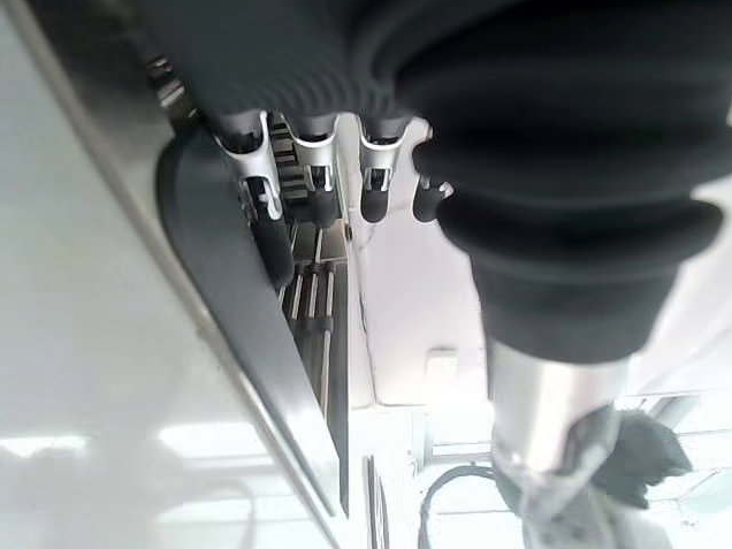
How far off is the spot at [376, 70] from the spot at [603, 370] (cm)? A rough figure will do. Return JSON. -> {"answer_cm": 7}
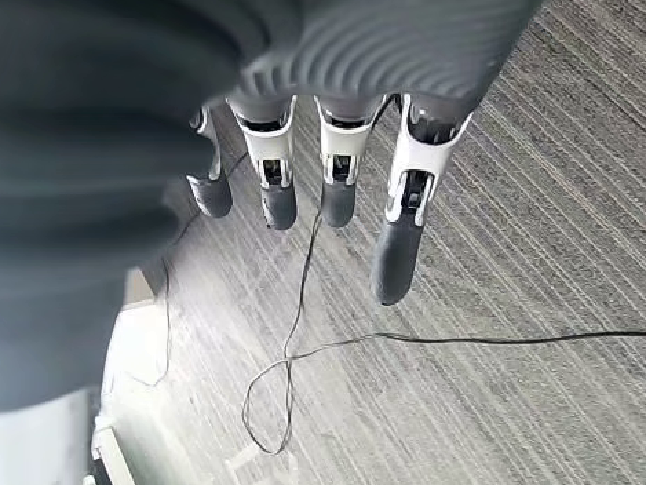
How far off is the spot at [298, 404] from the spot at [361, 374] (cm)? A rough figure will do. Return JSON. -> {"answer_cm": 29}
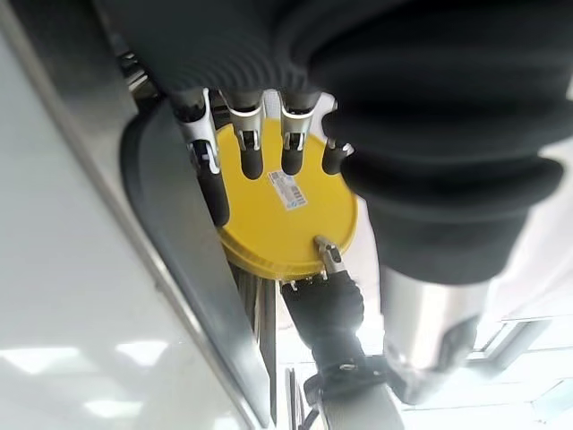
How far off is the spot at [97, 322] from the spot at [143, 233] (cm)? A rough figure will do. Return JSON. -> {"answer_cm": 3}
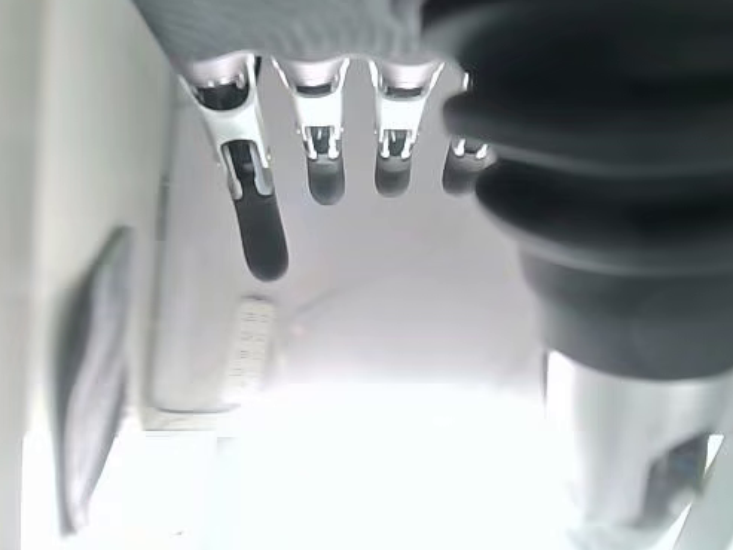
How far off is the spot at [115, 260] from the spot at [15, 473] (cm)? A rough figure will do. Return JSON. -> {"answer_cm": 19}
